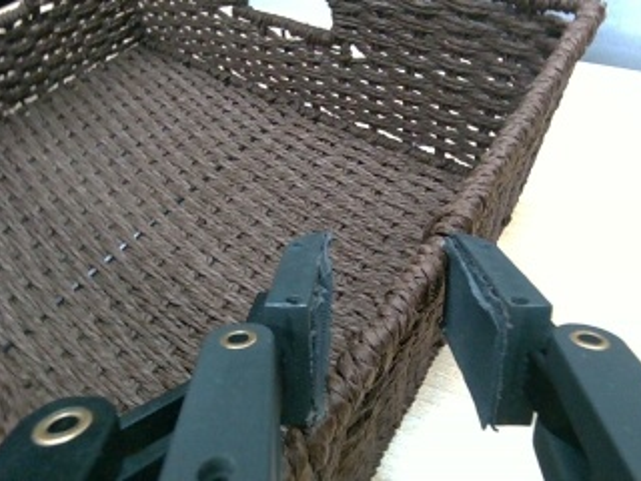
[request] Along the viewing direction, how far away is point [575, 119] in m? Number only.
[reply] 0.322
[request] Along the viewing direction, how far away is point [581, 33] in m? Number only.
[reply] 0.182
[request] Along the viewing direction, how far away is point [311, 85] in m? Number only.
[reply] 0.312
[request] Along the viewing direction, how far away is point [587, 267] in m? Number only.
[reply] 0.236
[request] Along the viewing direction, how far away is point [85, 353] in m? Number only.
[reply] 0.220
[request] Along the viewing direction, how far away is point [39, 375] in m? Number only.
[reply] 0.215
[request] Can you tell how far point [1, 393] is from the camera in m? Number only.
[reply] 0.210
